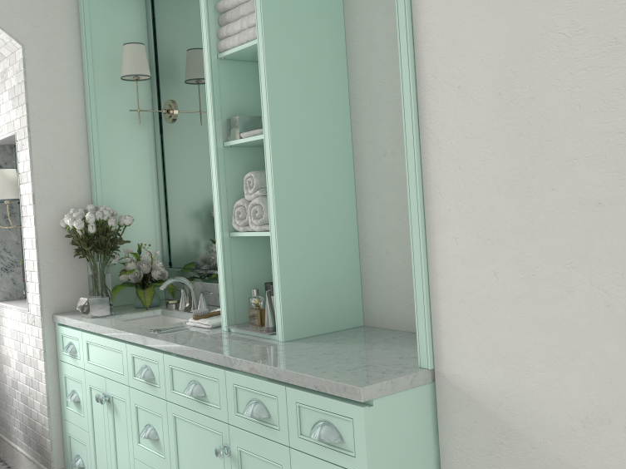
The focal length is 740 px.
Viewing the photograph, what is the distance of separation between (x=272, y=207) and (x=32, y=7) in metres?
2.37

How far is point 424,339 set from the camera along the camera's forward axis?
240 centimetres

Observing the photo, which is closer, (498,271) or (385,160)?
(498,271)

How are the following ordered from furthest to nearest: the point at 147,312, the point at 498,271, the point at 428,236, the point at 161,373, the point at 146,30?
the point at 146,30 > the point at 147,312 > the point at 161,373 > the point at 428,236 > the point at 498,271

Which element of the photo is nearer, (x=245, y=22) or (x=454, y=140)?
(x=454, y=140)

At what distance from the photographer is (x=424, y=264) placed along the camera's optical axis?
2.38 metres

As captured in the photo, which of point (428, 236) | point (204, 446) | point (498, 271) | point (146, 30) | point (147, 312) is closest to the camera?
point (498, 271)

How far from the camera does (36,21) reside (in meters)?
4.39

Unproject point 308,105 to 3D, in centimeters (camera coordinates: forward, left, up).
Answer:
(312, 2, 55)

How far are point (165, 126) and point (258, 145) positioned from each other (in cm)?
141

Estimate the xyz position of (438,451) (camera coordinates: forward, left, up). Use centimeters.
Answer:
(242, -41, -71)

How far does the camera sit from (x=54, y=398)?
4453mm

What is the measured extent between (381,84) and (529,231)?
1.25 metres

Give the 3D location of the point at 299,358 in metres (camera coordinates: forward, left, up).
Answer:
(2.69, 0.05, -0.45)

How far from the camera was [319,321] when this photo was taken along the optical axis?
3150 mm

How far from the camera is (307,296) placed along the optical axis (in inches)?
122

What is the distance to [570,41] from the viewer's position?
1912 mm

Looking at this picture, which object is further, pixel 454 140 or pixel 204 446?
pixel 204 446

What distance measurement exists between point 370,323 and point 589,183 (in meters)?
1.54

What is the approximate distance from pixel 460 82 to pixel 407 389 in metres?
0.97

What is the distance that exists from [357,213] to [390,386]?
3.74 feet

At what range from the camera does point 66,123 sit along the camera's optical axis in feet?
14.8

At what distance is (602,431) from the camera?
194 cm
